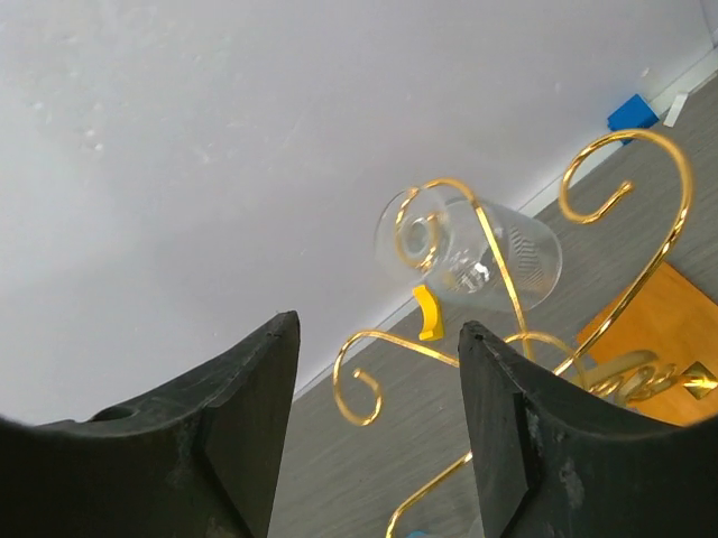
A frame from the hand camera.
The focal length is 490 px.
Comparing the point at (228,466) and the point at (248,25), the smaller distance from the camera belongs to the point at (228,466).
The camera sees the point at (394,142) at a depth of 474mm.
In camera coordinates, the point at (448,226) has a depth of 257mm.
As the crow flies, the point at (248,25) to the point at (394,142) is 178mm.
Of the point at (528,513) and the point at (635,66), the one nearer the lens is the point at (528,513).
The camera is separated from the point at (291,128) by 428mm.
